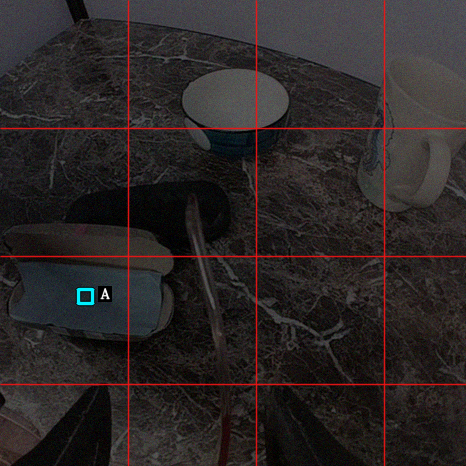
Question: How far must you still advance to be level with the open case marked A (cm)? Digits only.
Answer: 17.2

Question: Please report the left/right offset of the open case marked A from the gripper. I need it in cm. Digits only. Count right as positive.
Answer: -9.2

